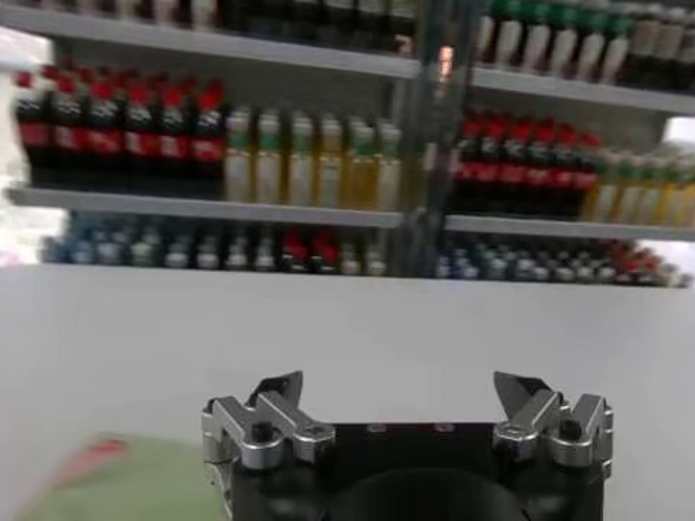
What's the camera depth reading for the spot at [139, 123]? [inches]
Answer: 41.0 in
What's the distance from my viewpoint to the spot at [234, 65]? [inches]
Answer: 51.4 in
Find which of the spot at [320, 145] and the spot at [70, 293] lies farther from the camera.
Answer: The spot at [320, 145]
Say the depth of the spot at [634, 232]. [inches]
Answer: 50.3 in
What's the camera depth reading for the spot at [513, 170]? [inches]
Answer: 46.9 in
